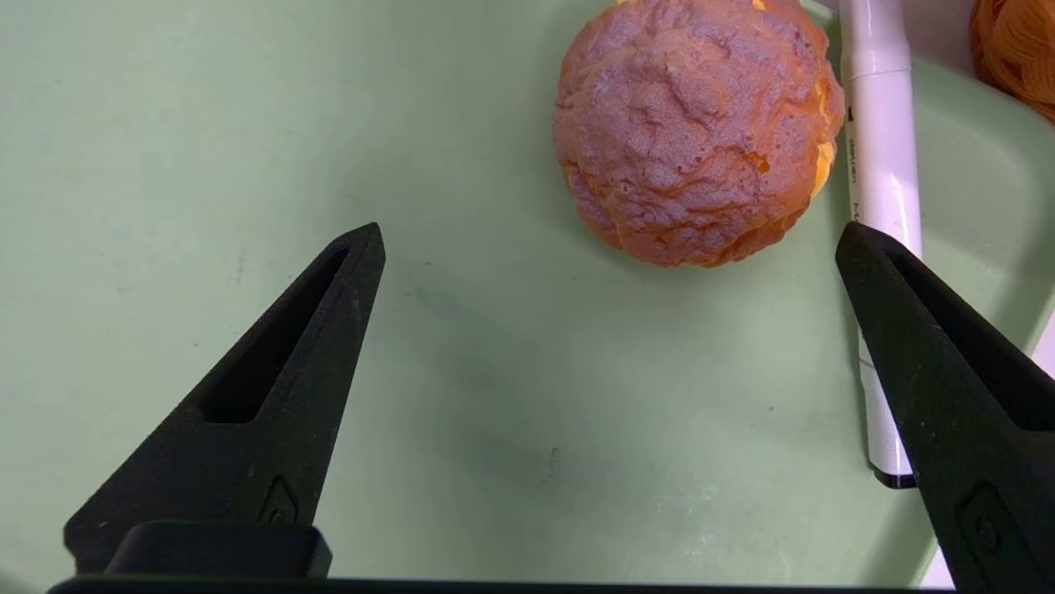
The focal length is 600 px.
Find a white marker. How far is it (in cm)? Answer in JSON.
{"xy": [878, 163], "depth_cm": 15.8}
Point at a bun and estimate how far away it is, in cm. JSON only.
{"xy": [694, 117], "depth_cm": 12.2}
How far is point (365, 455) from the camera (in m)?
0.181
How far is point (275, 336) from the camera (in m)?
0.088
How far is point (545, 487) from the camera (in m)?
0.181
